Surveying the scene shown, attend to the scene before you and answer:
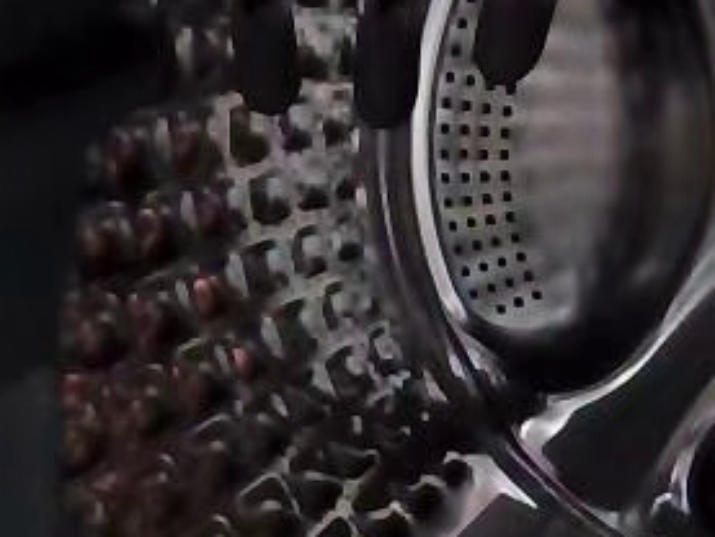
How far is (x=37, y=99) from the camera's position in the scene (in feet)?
0.172

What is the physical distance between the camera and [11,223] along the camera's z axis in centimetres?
5.5

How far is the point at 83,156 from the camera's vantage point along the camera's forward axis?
0.057 meters

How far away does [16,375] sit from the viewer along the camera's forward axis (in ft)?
0.201
